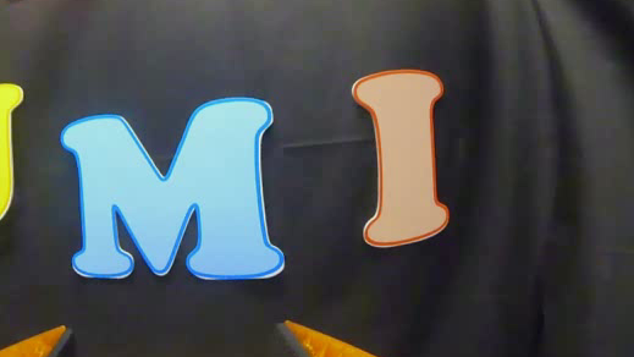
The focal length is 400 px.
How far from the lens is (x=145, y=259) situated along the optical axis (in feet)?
1.771

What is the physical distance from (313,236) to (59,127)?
445 millimetres

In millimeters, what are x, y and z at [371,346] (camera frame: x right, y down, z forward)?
(116, 314, 615)

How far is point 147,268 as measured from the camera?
543 mm

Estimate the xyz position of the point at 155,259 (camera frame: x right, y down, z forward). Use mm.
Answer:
(-234, 141, 540)

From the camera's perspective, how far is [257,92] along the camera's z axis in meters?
0.567

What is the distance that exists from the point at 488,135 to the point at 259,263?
0.442 metres

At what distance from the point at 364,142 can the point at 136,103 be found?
0.353 m

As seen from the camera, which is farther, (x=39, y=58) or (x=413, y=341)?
(x=413, y=341)

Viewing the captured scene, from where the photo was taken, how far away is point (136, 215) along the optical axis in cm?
53.4

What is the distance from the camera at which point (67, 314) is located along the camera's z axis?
1.713ft

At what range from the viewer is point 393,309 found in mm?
614

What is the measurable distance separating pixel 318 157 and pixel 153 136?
0.248m

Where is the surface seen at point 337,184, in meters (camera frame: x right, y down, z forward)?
(0.031, 0.009, 0.584)

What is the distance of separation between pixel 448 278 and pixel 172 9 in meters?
0.675

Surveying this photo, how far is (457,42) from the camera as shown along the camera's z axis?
624 millimetres

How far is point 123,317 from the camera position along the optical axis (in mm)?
539

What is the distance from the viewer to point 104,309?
53.3 centimetres

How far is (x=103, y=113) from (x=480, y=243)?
0.665 metres
